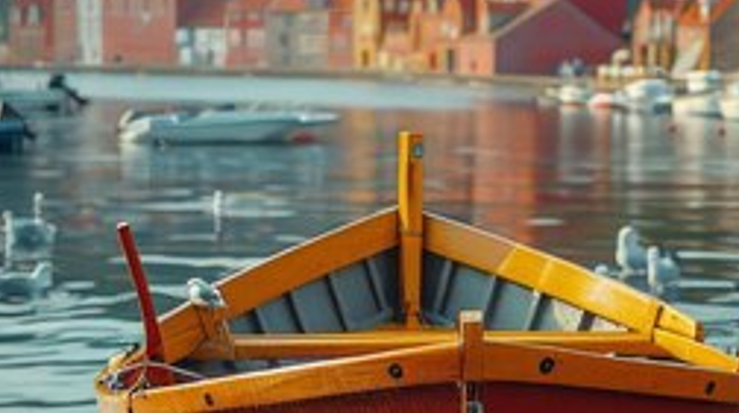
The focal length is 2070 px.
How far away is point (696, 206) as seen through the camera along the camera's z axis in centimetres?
4597

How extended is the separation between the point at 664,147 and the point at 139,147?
18.7m

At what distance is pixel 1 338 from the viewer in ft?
78.6

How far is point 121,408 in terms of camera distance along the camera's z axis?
11520 mm

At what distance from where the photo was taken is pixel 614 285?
1385 centimetres

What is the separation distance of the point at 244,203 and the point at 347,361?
37.8 meters

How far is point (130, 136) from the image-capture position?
75380mm

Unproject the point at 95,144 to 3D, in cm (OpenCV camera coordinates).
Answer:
(-1001, -224, 7694)

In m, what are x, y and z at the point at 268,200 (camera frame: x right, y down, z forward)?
(-2.35, -0.13, 48.64)

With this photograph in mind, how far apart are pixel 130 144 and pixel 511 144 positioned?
1365 centimetres

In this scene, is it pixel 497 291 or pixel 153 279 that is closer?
pixel 497 291

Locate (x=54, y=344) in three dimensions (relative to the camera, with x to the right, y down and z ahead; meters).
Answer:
(-3.51, 1.55, 23.45)

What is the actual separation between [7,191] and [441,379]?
141 ft

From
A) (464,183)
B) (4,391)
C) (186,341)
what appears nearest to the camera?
(186,341)

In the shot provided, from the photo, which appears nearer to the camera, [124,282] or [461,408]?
[461,408]

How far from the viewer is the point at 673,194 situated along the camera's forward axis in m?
49.7

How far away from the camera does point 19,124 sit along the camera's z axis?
2743 inches

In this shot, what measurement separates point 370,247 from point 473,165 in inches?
1881

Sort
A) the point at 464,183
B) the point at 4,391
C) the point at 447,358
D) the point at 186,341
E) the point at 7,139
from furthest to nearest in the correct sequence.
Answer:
1. the point at 7,139
2. the point at 464,183
3. the point at 4,391
4. the point at 186,341
5. the point at 447,358

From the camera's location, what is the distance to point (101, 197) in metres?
49.0

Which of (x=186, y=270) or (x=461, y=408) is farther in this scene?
(x=186, y=270)

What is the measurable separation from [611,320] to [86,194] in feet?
122

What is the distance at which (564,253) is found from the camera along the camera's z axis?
34931mm
